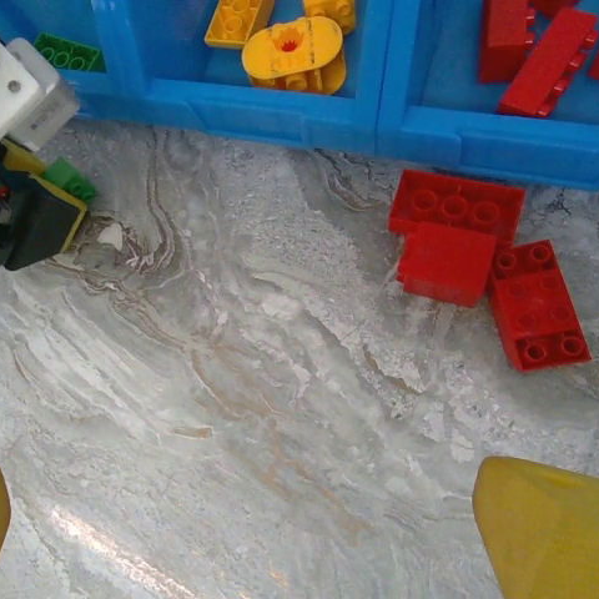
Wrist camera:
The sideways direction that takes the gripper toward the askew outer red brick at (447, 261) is right.
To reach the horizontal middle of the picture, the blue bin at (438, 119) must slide left.
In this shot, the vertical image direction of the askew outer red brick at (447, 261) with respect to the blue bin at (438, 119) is down.
